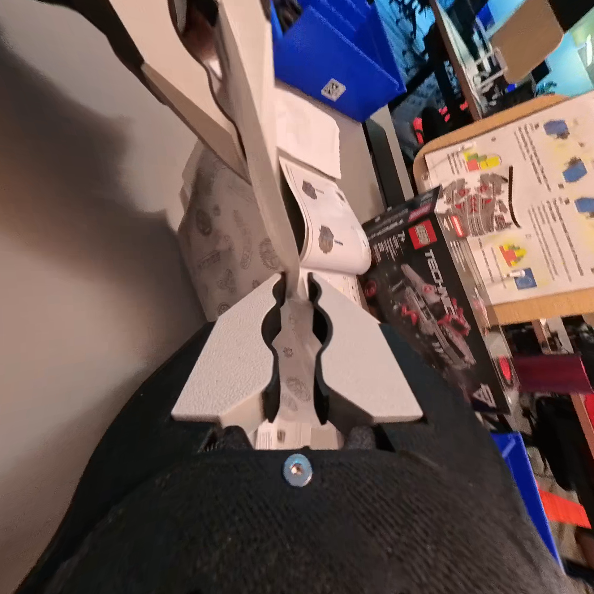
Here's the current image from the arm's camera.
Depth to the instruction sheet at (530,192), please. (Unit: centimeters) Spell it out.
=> Thirty-nine centimetres.
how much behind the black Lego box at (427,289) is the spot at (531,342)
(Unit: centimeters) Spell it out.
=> Ninety-eight centimetres.
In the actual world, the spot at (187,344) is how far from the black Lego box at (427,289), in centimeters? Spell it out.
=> Thirty-three centimetres.
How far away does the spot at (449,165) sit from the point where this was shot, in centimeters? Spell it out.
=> Forty-three centimetres.
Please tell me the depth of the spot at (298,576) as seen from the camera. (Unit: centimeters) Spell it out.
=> Four centimetres.
